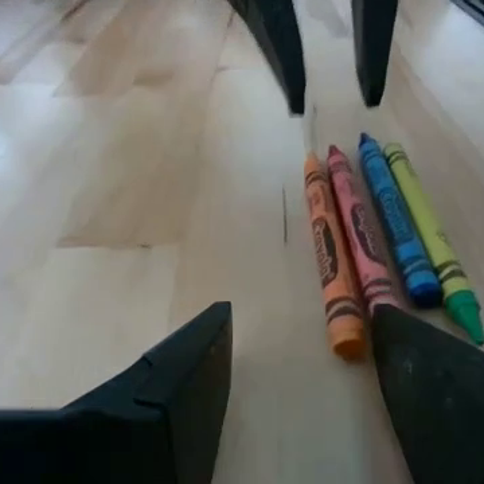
**In the photo, is the pink crayon at (375, 281) right or left of the yellow crayon at (459, 297)?**
left

**So, the orange crayon at (346, 330) or the blue crayon at (409, 250), which would you say is closer to the gripper's fingertips?**
the orange crayon

